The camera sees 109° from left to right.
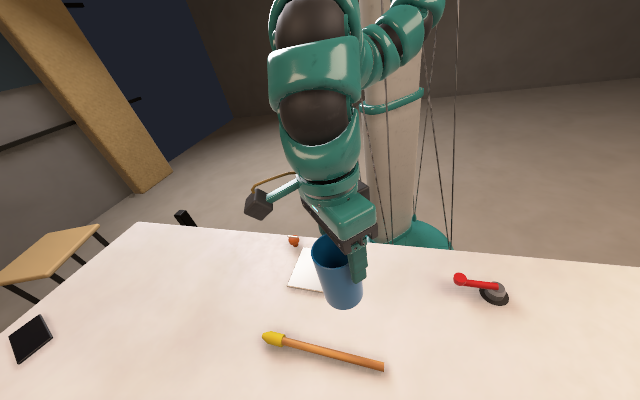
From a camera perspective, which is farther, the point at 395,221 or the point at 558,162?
the point at 558,162

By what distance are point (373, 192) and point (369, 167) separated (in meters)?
0.138

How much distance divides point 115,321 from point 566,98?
15.189 feet

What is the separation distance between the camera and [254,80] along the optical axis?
4.430 m

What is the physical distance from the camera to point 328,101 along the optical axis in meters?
0.185

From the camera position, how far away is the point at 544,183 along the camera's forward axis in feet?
5.985

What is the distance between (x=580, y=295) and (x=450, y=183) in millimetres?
1680

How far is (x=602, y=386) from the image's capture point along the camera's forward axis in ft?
1.264

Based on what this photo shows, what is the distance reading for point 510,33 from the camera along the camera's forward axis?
3077mm

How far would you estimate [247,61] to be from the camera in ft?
13.918

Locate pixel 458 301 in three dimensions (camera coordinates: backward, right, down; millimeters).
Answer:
(-532, 319, 234)

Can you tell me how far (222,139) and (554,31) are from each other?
498.9 centimetres

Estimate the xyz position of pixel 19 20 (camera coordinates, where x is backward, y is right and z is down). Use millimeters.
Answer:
(-1959, -2552, -1524)

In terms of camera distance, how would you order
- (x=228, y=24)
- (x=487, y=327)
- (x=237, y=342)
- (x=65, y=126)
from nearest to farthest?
(x=487, y=327) → (x=237, y=342) → (x=65, y=126) → (x=228, y=24)

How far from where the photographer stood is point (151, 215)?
2.516 metres

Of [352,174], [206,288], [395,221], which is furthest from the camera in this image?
[395,221]

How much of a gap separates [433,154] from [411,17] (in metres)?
2.269

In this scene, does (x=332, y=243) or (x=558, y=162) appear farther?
(x=558, y=162)

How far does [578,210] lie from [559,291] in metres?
1.626

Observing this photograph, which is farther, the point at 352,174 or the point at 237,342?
the point at 237,342

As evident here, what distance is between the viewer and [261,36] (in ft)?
12.855

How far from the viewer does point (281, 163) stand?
293.3 cm

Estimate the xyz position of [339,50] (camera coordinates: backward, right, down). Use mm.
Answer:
(-179, 15, -116)
